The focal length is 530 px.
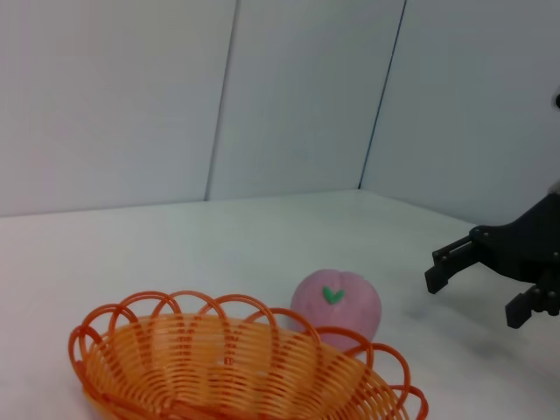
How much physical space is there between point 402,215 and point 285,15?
13.82 inches

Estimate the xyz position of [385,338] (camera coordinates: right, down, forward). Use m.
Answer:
(0.085, 0.097, 0.411)

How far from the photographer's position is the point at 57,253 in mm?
447

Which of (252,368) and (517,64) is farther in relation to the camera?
(517,64)

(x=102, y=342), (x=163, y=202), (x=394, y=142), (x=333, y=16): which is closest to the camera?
(x=102, y=342)

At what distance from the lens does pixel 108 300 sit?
383 millimetres

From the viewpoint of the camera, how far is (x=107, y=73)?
1.764 ft

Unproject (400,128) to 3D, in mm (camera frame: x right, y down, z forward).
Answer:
(223, -149, 946)

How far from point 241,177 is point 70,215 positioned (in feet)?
0.842

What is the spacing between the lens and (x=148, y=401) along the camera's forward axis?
0.910ft

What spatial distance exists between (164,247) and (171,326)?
0.697 ft

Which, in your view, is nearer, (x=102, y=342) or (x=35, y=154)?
(x=102, y=342)

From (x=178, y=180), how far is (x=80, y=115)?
153 millimetres

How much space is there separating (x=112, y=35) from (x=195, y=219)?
0.212m

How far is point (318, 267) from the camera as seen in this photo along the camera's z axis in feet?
1.761

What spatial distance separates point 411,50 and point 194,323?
758mm

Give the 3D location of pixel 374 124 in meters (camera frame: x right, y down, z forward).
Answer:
(0.181, -0.158, 0.960)

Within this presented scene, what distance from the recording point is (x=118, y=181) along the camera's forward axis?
589mm

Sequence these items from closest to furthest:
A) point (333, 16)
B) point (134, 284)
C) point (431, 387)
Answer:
point (431, 387) < point (134, 284) < point (333, 16)

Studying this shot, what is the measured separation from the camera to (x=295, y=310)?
0.372 metres

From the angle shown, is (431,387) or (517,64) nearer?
(431,387)

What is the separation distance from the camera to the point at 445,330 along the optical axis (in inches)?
17.65

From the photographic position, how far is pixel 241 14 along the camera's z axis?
0.646 m
